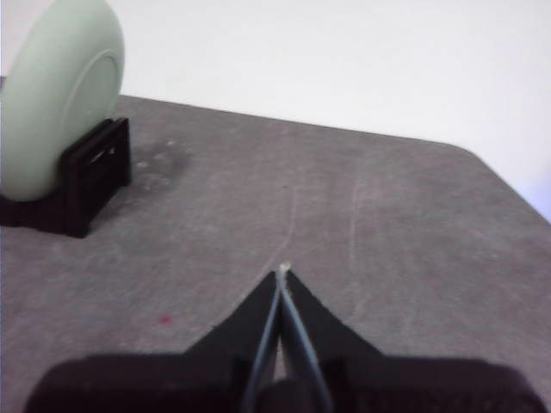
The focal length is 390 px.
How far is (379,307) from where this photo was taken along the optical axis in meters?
0.337

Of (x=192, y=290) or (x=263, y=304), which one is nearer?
(x=263, y=304)

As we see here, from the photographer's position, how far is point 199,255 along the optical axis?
0.360 metres

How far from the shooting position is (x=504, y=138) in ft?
2.505

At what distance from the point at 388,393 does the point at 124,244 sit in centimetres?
34.4

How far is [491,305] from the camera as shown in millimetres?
363

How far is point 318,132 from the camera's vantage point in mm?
721

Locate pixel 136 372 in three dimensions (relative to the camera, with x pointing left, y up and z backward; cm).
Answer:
(2.0, -2.3, -5.4)

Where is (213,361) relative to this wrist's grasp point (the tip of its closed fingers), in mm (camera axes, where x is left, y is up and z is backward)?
(10, 3, 77)

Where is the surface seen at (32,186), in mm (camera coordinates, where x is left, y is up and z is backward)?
(205, 15, -319)

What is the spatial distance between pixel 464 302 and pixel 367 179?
0.248 m

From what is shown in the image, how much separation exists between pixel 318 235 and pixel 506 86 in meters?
0.535

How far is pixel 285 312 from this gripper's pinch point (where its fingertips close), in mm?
26

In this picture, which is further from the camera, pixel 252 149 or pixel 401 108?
pixel 401 108

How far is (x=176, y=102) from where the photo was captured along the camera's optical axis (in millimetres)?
734

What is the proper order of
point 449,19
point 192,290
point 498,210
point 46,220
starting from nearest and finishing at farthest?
point 192,290 < point 46,220 < point 498,210 < point 449,19

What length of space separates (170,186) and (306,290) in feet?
1.244

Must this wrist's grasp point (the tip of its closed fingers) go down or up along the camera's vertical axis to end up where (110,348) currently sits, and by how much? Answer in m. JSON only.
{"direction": "down", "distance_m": 0.071}

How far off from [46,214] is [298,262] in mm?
232

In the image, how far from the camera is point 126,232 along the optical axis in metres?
0.373

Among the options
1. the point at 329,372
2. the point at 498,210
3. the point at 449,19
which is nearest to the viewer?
the point at 329,372

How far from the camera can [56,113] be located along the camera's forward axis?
29.5cm

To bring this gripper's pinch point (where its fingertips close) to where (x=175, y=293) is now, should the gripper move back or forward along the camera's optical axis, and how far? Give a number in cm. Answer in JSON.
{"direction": "forward", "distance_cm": 18.1}

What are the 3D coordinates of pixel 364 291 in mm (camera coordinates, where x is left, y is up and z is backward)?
(-75, -79, -354)

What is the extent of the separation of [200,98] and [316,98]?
219 mm

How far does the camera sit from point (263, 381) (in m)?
0.091

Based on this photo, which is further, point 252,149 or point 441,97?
point 441,97
